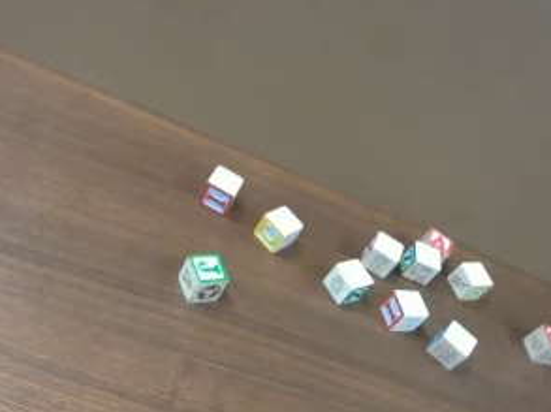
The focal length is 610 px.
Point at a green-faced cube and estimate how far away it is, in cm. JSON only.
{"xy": [204, 271], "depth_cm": 50.9}
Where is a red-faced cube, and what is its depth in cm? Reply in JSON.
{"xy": [224, 181], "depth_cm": 58.8}
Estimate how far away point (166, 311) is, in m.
0.507
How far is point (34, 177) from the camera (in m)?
0.541
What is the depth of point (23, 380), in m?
0.425
